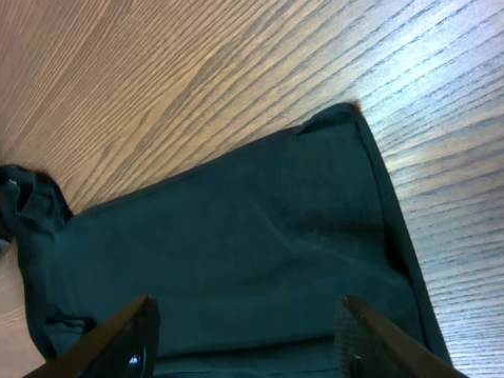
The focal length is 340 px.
[INFO] the black cloth at (264, 235) ahead of fingertips along the gripper's axis: 0.163 meters
[INFO] the black cloth at (264, 235) left or right of hand: Right
